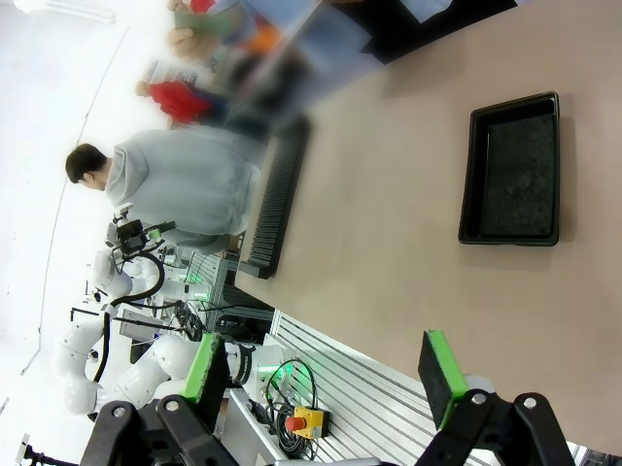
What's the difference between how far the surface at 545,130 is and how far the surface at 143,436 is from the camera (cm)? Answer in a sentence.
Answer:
The range offset of the surface at 545,130 beyond the surface at 143,436 is 25.5cm.
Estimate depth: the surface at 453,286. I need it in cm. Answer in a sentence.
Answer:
From where the picture was taken, the surface at 453,286 is about 44.4cm away.
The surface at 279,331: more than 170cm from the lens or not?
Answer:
No.
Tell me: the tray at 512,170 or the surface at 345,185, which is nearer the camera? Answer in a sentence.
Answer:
Between the tray at 512,170 and the surface at 345,185, the one more in the foreground is the tray at 512,170.
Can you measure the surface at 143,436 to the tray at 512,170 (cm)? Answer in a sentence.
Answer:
The surface at 143,436 and the tray at 512,170 are 45.2cm apart.
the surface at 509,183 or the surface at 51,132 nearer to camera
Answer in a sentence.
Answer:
Looking at the surface at 509,183 and the surface at 51,132, the camera sits closer to the surface at 509,183.
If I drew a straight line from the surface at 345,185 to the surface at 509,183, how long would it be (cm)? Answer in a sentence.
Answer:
The surface at 345,185 and the surface at 509,183 are 40.3cm apart.
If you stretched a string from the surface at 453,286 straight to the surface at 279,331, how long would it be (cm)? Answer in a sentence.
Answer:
Measured in 3D, the distance from the surface at 453,286 to the surface at 279,331 is 83.0cm.
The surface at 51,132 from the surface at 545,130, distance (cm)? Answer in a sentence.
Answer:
Between the surface at 51,132 and the surface at 545,130, the distance is 570.7cm.
